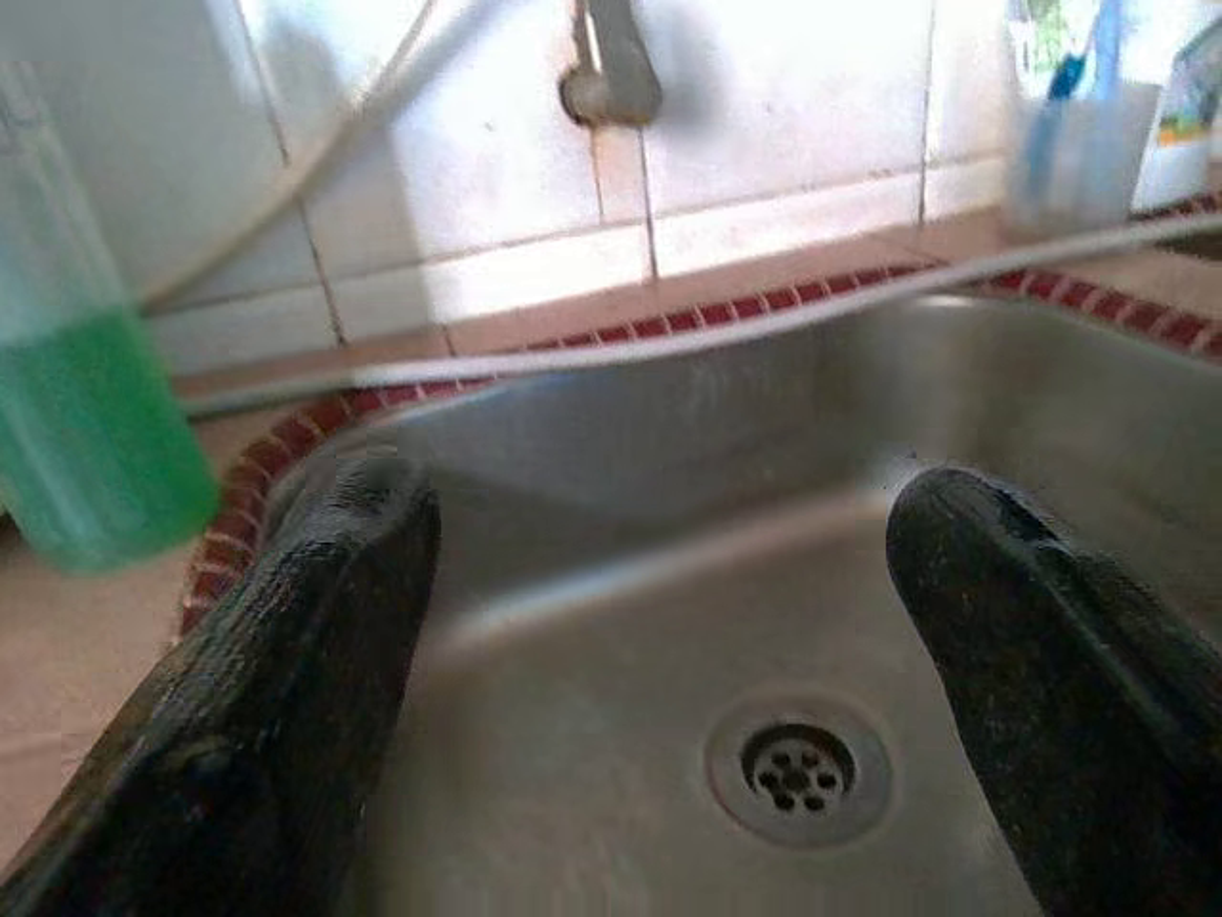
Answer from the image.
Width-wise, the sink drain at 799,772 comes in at 7.8 cm.
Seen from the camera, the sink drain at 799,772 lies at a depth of 34.1 cm.
